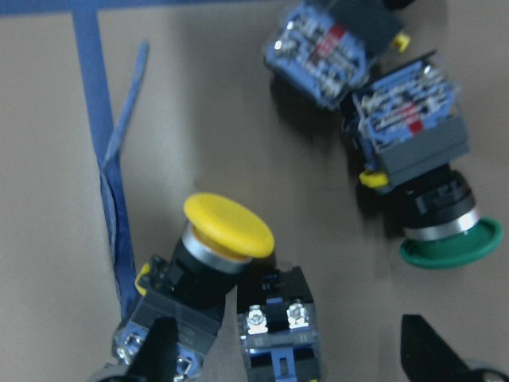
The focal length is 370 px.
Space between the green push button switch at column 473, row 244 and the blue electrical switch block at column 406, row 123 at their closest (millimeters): 27 millimeters
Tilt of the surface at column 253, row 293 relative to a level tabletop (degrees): 90 degrees
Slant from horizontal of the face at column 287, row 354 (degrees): 10 degrees
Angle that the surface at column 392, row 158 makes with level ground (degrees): 3 degrees
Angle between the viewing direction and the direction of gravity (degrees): 11 degrees
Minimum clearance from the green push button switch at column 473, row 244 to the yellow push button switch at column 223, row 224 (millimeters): 55 millimeters
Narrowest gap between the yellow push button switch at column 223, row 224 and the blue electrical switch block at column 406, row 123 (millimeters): 42 millimeters
